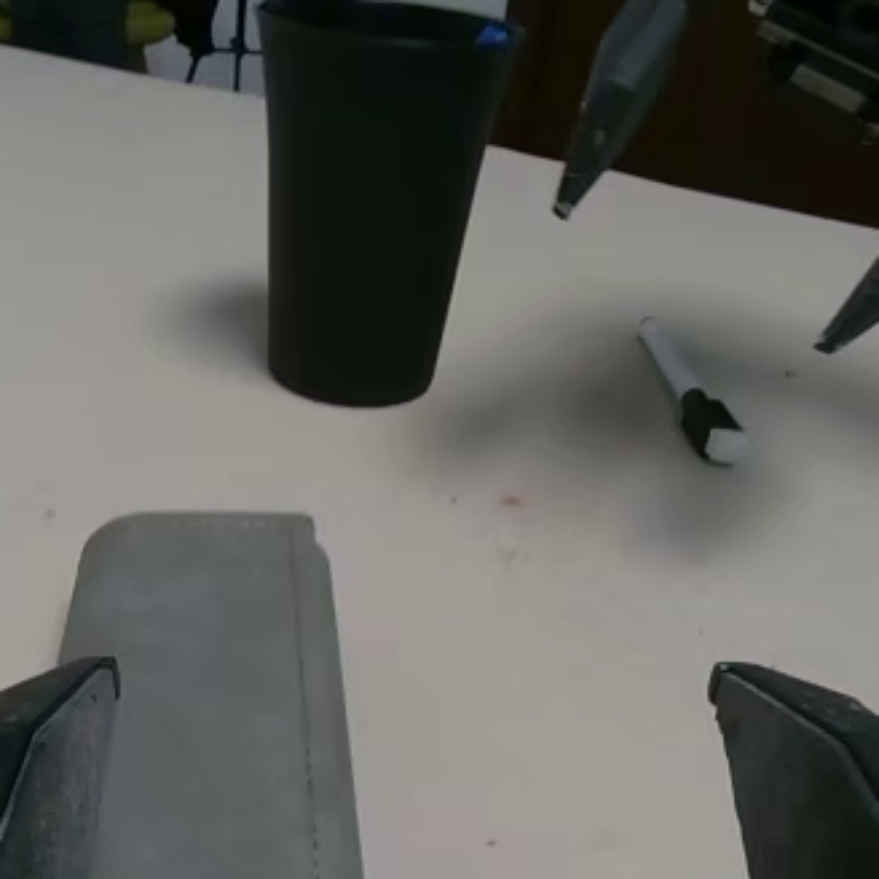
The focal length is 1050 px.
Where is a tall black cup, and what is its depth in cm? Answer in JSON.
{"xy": [381, 89], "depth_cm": 28.8}
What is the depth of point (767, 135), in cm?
169.4
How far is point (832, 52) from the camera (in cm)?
25.2
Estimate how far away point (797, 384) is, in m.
0.41
